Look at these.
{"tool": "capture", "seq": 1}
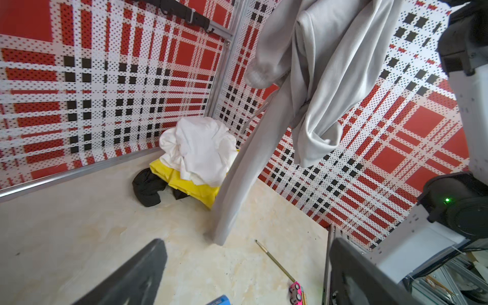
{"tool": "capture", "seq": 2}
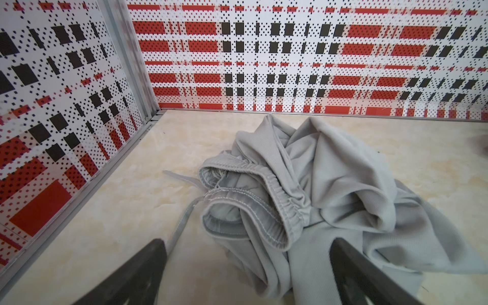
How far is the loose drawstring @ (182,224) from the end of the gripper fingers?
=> 14.9 cm.
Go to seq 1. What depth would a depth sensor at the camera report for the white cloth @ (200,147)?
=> 50.8 cm.
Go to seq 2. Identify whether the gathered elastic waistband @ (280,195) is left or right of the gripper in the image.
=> Right.
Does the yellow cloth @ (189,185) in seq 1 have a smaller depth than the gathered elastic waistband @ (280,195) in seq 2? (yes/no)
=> No.
